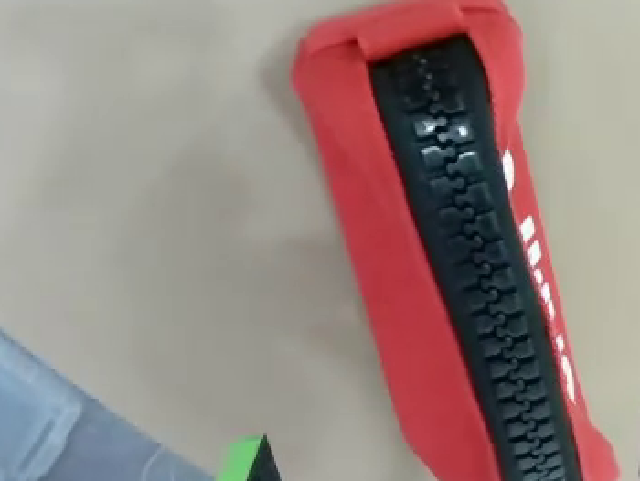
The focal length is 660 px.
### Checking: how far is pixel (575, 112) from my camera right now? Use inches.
approximately 10.7in

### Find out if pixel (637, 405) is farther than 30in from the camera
no

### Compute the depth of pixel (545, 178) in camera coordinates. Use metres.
approximately 0.278m

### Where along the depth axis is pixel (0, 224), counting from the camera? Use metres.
approximately 0.248m

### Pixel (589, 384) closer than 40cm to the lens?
yes

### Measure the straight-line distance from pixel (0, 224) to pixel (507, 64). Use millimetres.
approximately 200mm

